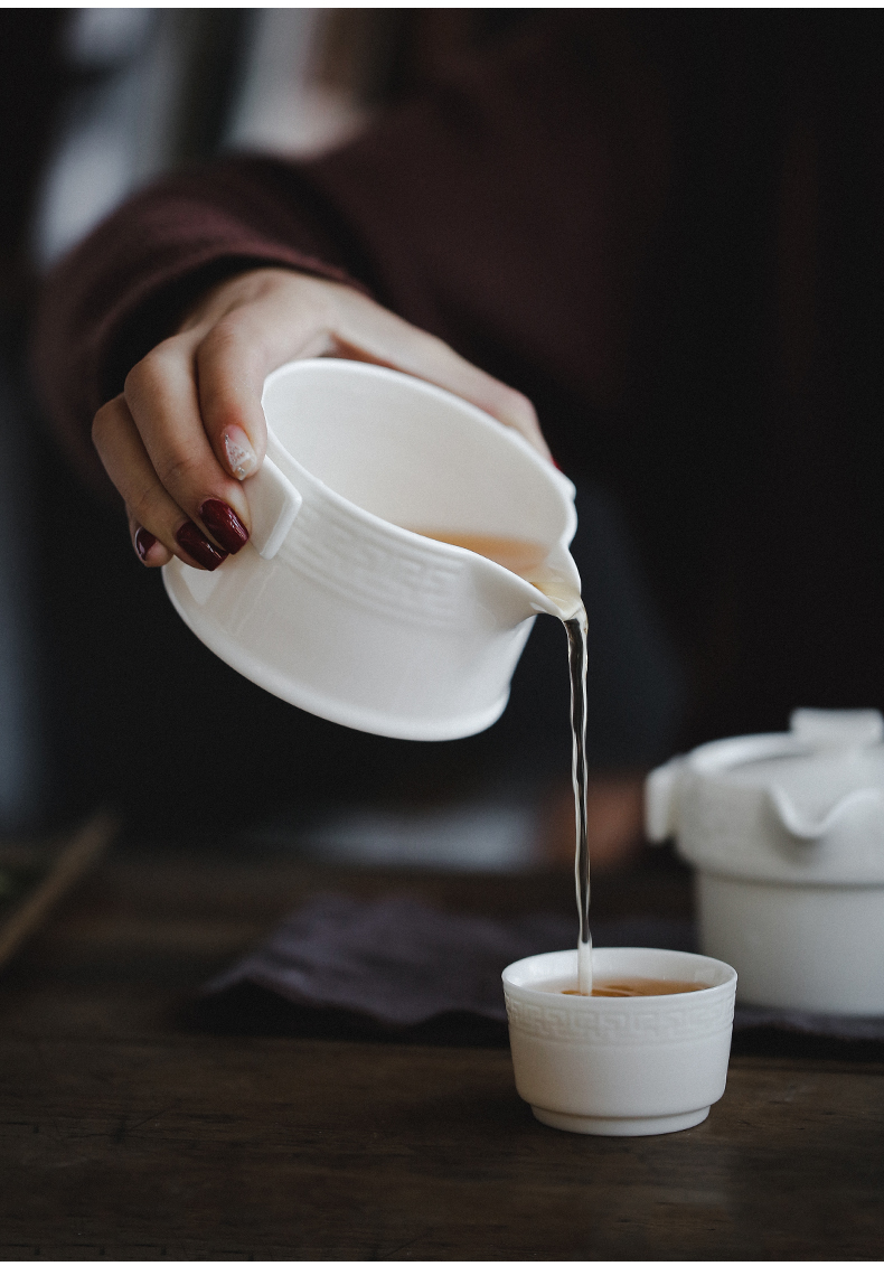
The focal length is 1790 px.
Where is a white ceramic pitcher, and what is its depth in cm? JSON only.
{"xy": [368, 560], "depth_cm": 46.2}
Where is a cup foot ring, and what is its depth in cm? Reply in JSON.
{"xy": [620, 1122], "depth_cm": 45.6}
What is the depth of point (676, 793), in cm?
58.1
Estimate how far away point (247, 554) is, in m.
0.478
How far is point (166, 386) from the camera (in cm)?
50.5
